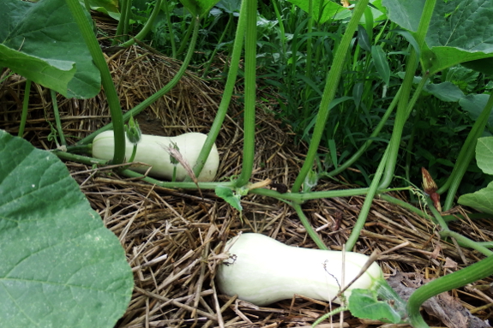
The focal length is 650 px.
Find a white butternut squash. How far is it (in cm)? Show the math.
Pixel: (288, 271)
Opposite edges: (218, 269), (382, 276)
Size in pixels = √((382 − 218)² + (276 − 269)²) = 164 px
True size ≈ 24.9 cm
Distance from the camera = focal length × true size / size in pixels = 650 × 24.9 / 164 = 98.7 cm
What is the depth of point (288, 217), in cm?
113.2
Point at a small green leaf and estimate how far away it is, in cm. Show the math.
Pixel: (371, 307)
Opposite edges: (349, 297), (399, 319)
Size in pixels = √((399 − 349)² + (319 − 297)²) = 55 px
True size ≈ 7.2 cm
Distance from the camera = focal length × true size / size in pixels = 650 × 7.2 / 55 = 85.1 cm
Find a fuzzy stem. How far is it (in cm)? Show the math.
Pixel: (25, 108)
Opposite edges: (21, 137), (28, 80)
Size in pixels = √((28 − 21)² + (137 − 80)²) = 57 px
True size ≈ 9.6 cm
Distance from the camera = focal length × true size / size in pixels = 650 × 9.6 / 57 = 109.5 cm
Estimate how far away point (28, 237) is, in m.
0.80
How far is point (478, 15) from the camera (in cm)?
110.8
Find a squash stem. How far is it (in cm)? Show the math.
Pixel: (153, 96)
Opposite edges: (77, 144), (197, 36)
Size in pixels = √((197 − 77)² + (144 − 36)²) = 161 px
True size ≈ 30.3 cm
Distance from the camera = focal length × true size / size in pixels = 650 × 30.3 / 161 = 122.3 cm
